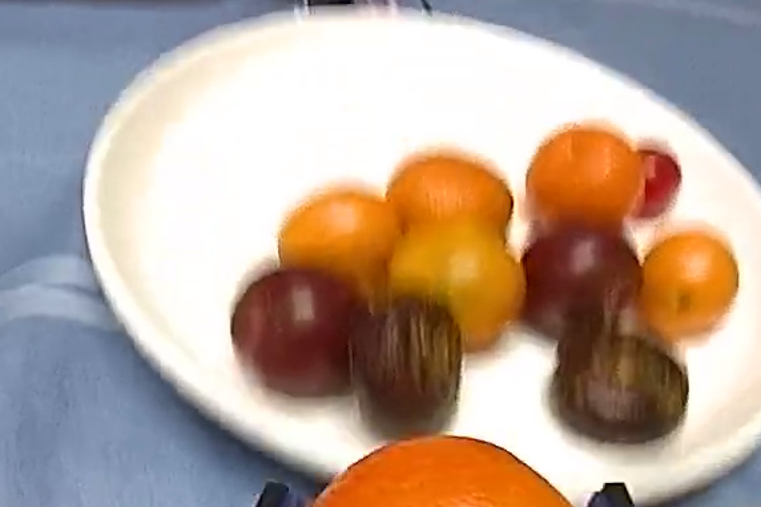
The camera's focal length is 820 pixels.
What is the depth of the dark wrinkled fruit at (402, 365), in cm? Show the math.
Real size: about 2.9 cm
Edge pixels: (351, 365), (460, 365)
Apparent size = 460 - 351 = 109 px
Distance from the camera = focal length * real size / apparent size = 820 * 2.9 / 109 = 21.8 cm
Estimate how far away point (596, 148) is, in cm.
29.2
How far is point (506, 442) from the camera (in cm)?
23.9
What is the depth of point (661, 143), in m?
0.348
